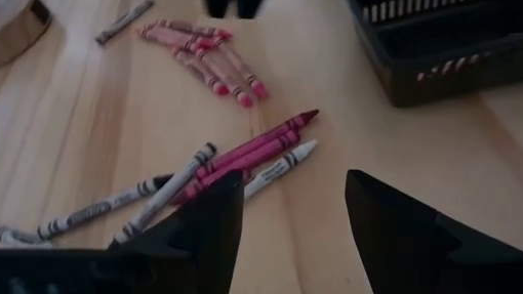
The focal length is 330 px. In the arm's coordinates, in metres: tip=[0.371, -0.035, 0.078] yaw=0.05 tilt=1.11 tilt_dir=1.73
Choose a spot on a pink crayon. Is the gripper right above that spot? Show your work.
Pink crayon: pixel (235, 88)
Where the gripper would land: (321, 271)
Error right in the image ≈ -0.049 m
Error up in the image ≈ 0.135 m
Image right, in the arm's axes = (cos(yaw), sin(yaw)) = (cos(0.05), sin(0.05)) = (0.999, 0.050)
Image up, in the arm's axes = (-sin(yaw), cos(yaw)) = (-0.050, 0.999)
Move = error right × image right + error up × image up = -0.049 × (0.999, 0.050) + 0.135 × (-0.050, 0.999) = (-0.056, 0.132) m
Goal = tip + move = (0.371, -0.035) + (-0.056, 0.132) = (0.315, 0.097) m
Length of the move = √((-0.056)² + 0.132²) = 0.143 m
Lined up (within 0.02 m)? 0.143 ≥ 0.02, so no
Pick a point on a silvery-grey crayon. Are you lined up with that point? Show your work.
Silvery-grey crayon: pixel (62, 224)
Where the gripper would land: (321, 271)
Error right in the image ≈ -0.158 m
Error up in the image ≈ 0.036 m
Image right, in the arm's axes = (cos(yaw), sin(yaw)) = (cos(0.05), sin(0.05)) = (0.999, 0.050)
Image up, in the arm's axes = (-sin(yaw), cos(yaw)) = (-0.050, 0.999)
Move = error right × image right + error up × image up = -0.158 × (0.999, 0.050) + 0.036 × (-0.050, 0.999) = (-0.160, 0.028) m
Goal = tip + move = (0.371, -0.035) + (-0.160, 0.028) = (0.211, -0.007) m
Length of the move = √((-0.160)² + 0.028²) = 0.162 m
Lined up (within 0.02 m)? 0.162 ≥ 0.02, so no
